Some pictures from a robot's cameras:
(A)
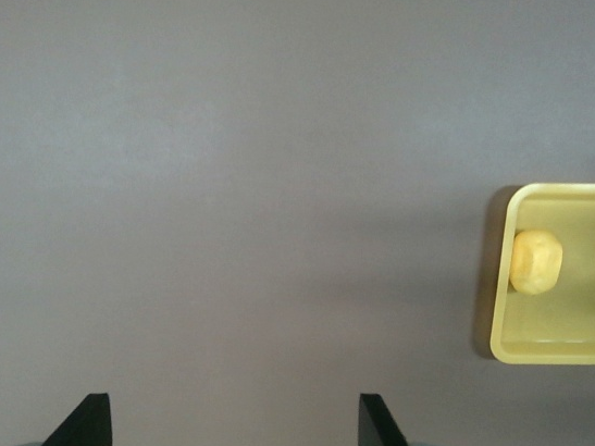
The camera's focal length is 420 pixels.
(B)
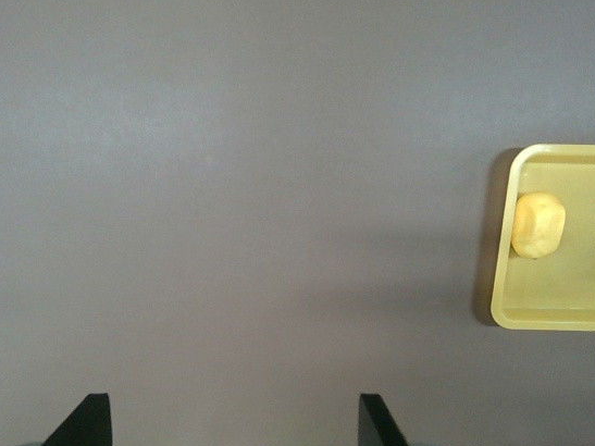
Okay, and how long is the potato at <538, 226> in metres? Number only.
0.087
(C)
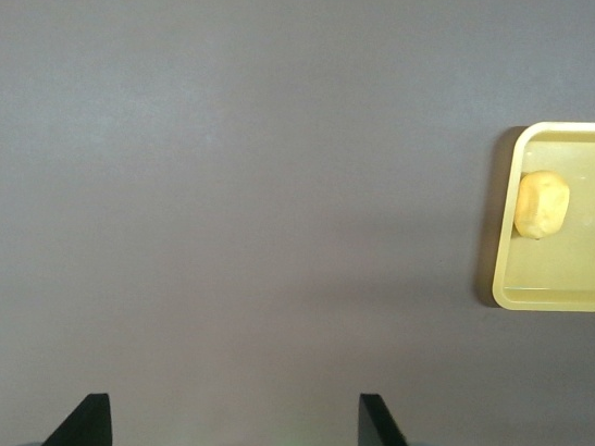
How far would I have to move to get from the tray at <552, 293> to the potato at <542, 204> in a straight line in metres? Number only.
0.146
